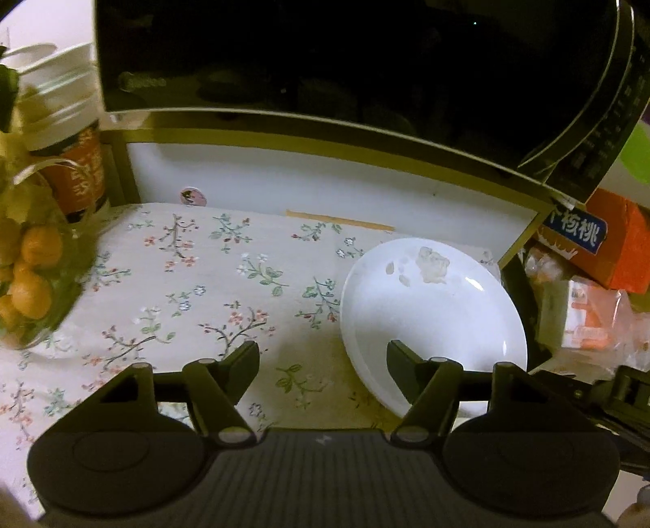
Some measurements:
What distance separates the bare floral tablecloth near column 182, row 284 from the spot at pixel column 396, row 210? Reply in plain English. Answer: They're about 21.4 cm apart.
Quick sanity check: the dark microwave near column 345, row 61 more than 6 cm out from the camera? Answer: Yes.
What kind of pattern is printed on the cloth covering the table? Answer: It has small flowers and leafy sprigs on a pale background.
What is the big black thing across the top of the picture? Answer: It looks like a black microwave oven.
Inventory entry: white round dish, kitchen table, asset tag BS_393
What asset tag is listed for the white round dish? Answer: BS_393
Which is closer to where the photo was taken from, the spot at pixel column 473, row 454 or the spot at pixel column 284, row 168? Reply in plain English. Answer: The spot at pixel column 473, row 454 is closer to the camera.
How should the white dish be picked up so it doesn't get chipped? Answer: Gently, by its rim
